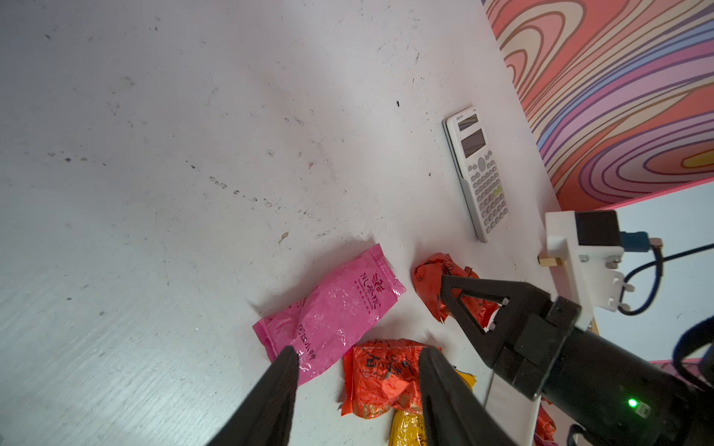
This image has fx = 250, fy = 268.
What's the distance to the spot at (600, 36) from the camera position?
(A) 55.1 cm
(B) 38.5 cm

(B) 38.5 cm

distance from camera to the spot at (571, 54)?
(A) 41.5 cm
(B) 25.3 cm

(A) 41.5 cm

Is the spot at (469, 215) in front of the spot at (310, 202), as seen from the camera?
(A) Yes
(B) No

(B) No

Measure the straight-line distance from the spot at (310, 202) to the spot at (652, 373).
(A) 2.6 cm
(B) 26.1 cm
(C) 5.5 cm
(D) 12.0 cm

(B) 26.1 cm

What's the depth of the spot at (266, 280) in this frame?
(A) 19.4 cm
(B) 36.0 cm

(A) 19.4 cm

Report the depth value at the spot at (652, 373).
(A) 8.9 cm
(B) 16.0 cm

(B) 16.0 cm

